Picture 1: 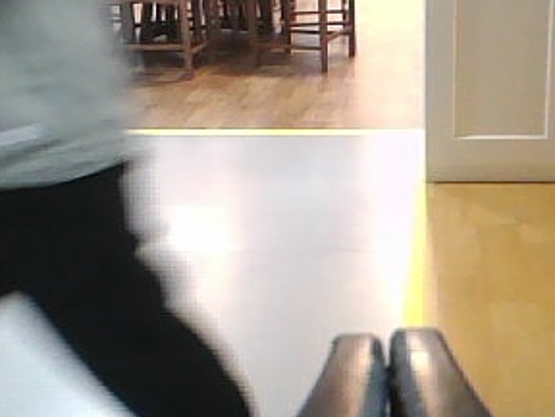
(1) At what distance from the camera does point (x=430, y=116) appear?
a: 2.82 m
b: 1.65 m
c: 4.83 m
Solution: a
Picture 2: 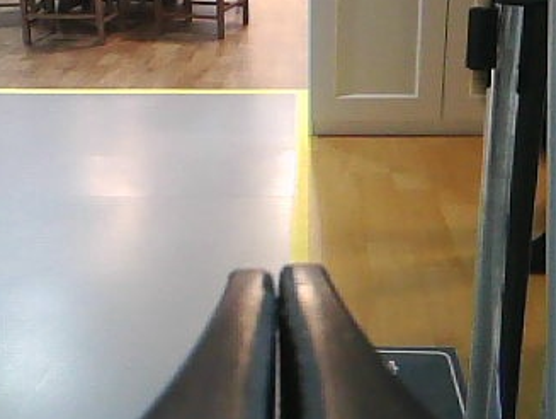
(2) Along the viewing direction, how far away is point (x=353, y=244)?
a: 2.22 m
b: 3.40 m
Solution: a
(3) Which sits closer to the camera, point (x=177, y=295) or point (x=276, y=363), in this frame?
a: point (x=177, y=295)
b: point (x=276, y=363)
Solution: b
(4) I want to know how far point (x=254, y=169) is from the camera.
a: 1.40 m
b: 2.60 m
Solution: b
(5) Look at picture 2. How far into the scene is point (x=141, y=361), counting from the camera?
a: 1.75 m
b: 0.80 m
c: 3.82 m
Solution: a
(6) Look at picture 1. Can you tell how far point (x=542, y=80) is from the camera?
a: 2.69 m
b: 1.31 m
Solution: a
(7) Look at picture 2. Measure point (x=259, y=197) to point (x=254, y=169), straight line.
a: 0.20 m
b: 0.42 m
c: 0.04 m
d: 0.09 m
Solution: a
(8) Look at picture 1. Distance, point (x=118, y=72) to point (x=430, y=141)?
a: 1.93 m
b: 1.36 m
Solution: a
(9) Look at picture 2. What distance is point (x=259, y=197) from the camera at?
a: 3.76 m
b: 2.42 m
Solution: b
